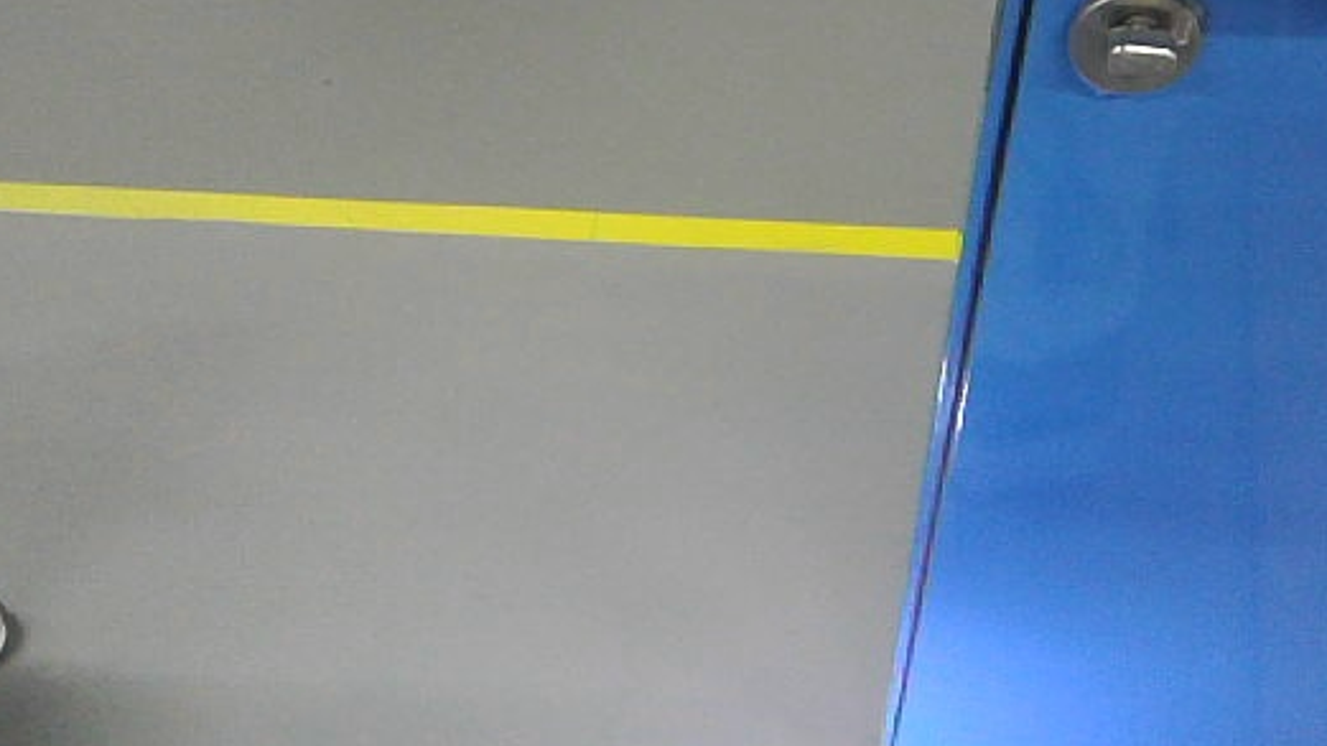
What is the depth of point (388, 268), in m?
1.708
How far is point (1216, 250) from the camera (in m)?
0.618
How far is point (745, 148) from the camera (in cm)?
186.0
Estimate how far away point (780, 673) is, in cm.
134.4
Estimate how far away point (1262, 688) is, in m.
0.969
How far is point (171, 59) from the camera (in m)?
2.013
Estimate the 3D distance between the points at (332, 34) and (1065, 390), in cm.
170.1
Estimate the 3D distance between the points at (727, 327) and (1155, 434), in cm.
94.8
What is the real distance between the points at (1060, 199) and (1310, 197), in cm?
11.5
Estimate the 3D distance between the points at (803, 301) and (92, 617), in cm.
91.8
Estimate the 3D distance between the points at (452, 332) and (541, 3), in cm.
69.4
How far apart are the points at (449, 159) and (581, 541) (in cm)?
70.1
